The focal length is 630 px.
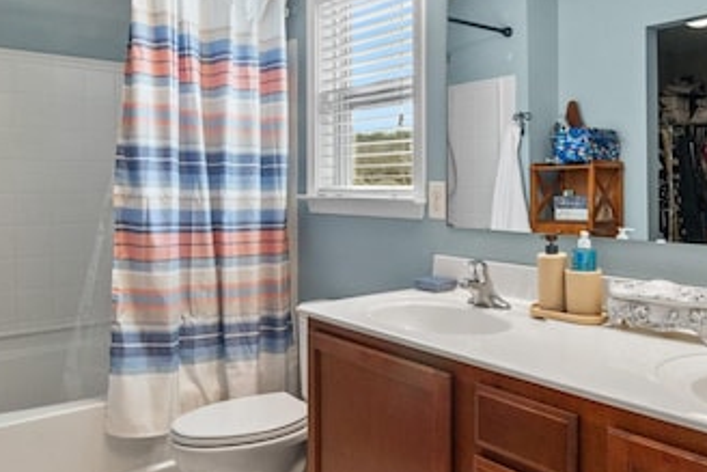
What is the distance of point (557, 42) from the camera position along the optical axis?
66.3 inches

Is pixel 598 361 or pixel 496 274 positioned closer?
pixel 598 361

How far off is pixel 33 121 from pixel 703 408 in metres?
3.00

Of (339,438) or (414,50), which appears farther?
(414,50)

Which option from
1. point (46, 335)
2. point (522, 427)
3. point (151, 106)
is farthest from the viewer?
point (46, 335)

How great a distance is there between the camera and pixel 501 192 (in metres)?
1.88

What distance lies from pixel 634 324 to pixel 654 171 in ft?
1.25

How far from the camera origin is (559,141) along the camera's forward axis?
170 centimetres

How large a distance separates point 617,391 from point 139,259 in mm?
1768

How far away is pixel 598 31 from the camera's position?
1.59 meters

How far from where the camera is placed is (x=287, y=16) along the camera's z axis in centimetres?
271

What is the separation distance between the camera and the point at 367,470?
1.59m

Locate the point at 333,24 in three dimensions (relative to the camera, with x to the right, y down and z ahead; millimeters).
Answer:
(-78, -869, 2531)

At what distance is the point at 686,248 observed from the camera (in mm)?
1465

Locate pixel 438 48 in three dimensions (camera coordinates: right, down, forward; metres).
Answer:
(0.29, -0.63, 2.06)

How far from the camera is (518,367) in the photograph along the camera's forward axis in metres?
1.20

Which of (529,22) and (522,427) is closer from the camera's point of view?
(522,427)

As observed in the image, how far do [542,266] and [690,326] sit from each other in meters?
0.40

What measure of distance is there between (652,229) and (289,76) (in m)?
1.69

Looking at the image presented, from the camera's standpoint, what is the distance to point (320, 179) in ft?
8.59

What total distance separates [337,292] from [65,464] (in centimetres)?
113

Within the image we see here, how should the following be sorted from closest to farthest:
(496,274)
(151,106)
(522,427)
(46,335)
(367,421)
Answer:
(522,427) → (367,421) → (496,274) → (151,106) → (46,335)

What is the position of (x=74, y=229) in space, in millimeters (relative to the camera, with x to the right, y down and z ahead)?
(-1352, -39, 3142)
